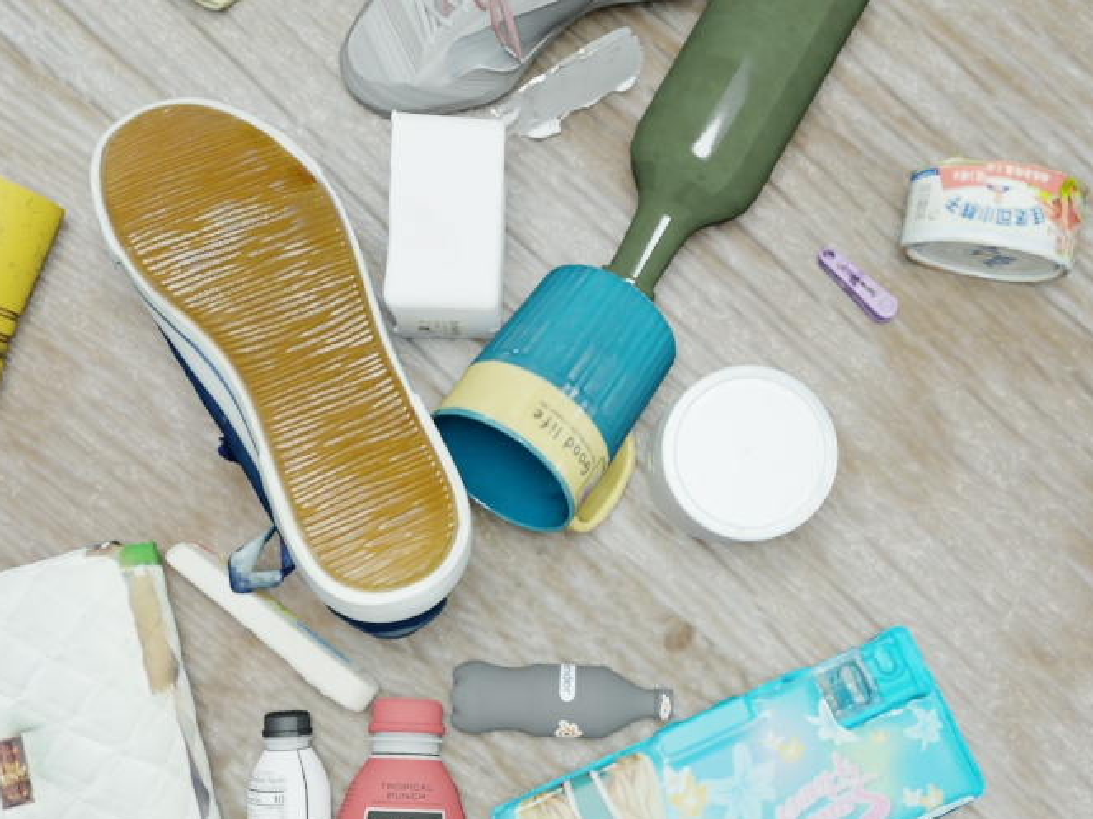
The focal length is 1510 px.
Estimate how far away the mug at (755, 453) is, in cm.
72.9
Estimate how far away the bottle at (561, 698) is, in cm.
75.3
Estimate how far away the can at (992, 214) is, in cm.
74.9
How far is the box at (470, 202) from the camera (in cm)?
74.1
